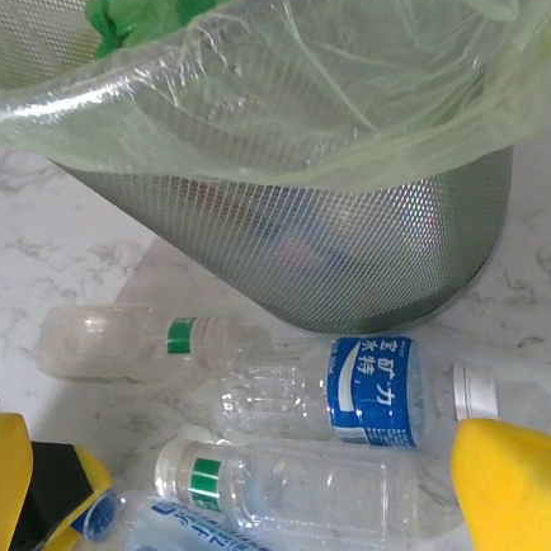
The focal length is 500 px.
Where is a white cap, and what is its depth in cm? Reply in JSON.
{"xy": [474, 382], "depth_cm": 27.2}
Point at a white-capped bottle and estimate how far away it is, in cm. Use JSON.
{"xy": [298, 494], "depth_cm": 28.5}
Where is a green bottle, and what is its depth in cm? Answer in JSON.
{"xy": [139, 10], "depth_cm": 26.8}
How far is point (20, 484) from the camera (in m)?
0.092
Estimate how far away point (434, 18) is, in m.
0.119
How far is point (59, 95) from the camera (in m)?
0.130
